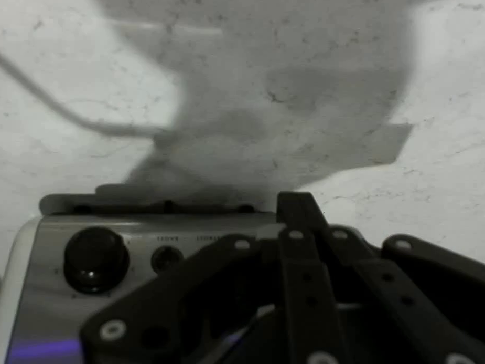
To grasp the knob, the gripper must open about 2.8 cm.
